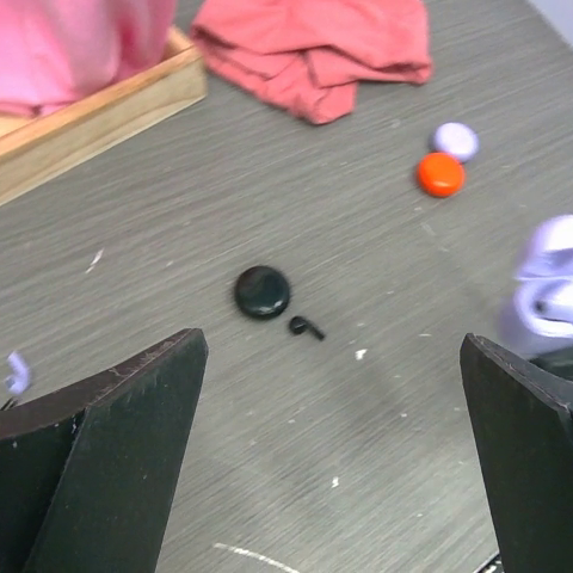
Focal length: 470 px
Query: What's the lateral misalignment of the orange disc relative to the jaws? In millimetres, please. Tell me briefly.
Result: Around 106mm right.
Query: How much does the wrist need to advance for the fingertips to be even with the black earbud at (299, 325)? In millimetres, please. Tell me briefly.
Result: Close to 147mm.
Query: In which lateral direction, left or right, does the black earbud at (299, 325) sit relative to the gripper? Tell me briefly.
Result: Left, judging by the image.
Query: Compute the distance along the gripper's forward axis from the finger tips to the orange disc. In millimetres, please. Answer in a sentence.
Result: The orange disc is 318mm ahead.
